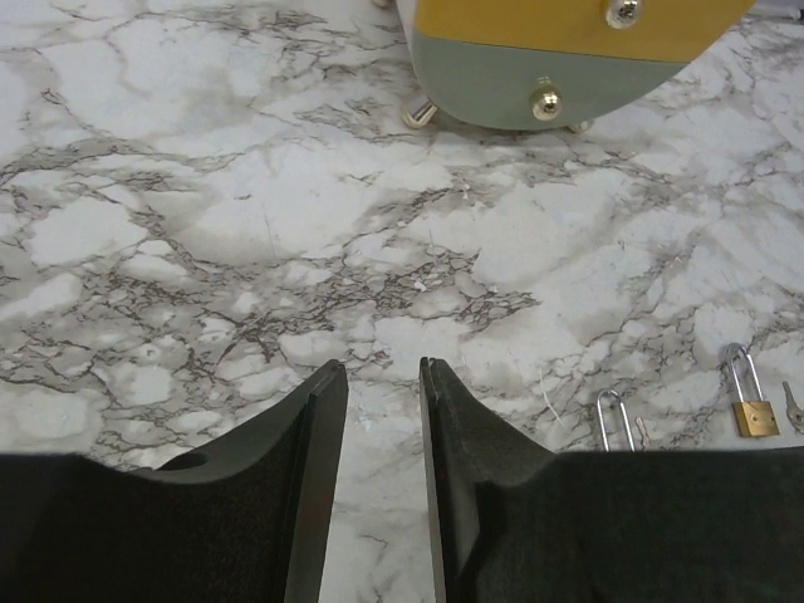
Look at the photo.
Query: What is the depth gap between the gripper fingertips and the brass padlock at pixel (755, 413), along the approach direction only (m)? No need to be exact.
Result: 0.09 m
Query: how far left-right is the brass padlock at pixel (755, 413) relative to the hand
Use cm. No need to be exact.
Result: right by 27 cm
